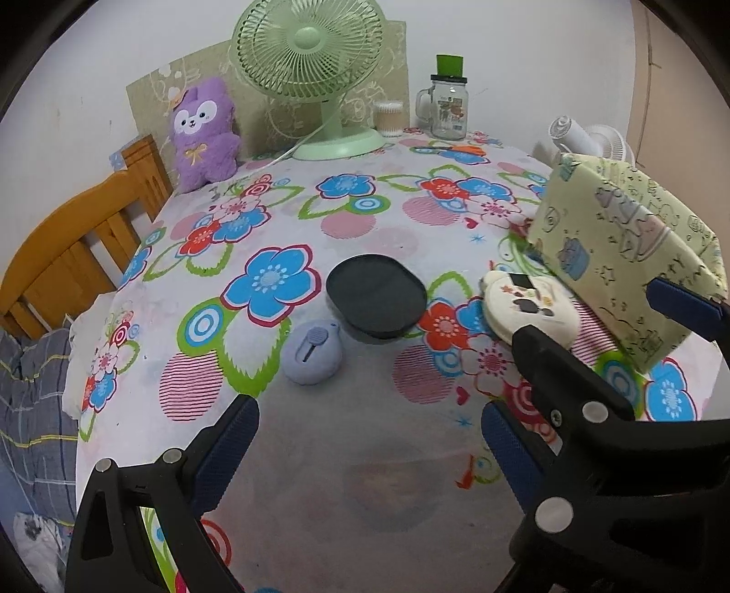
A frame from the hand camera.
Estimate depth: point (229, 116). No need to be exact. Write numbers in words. Thirty-six centimetres
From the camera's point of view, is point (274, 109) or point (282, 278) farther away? Point (274, 109)
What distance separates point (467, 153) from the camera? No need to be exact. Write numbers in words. Forty centimetres
